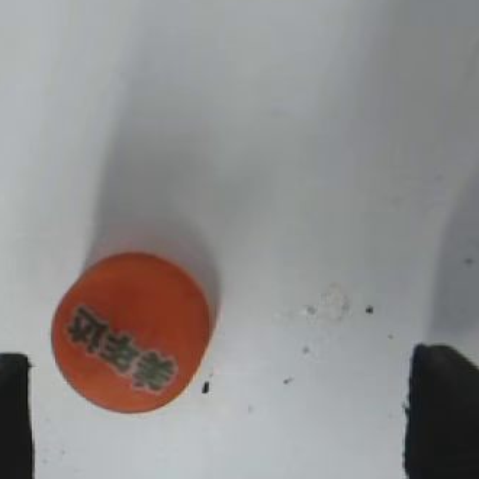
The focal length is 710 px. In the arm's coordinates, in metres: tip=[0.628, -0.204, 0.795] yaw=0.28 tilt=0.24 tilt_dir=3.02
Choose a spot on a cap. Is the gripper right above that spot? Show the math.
Cap: pixel (131, 330)
Where the gripper would land: (234, 372)
Offset right in the image: about -0.015 m
Offset up in the image: about 0.013 m
Image right, in the arm's axes = (cos(yaw), sin(yaw)) = (cos(0.28), sin(0.28)) = (0.961, 0.276)
Image up, in the arm's axes = (-sin(yaw), cos(yaw)) = (-0.276, 0.961)
Move = offset right * image right + offset up * image up = -0.015 * (0.961, 0.276) + 0.013 * (-0.276, 0.961) = (-0.018, 0.008) m
Target = tip + move = (0.628, -0.204) + (-0.018, 0.008) = (0.610, -0.196) m
Length of the move = sqrt((-0.018)^2 + 0.008^2) = 0.01970 m
Lined up (within 0.02 m)? 0.01970 < 0.02, so yes
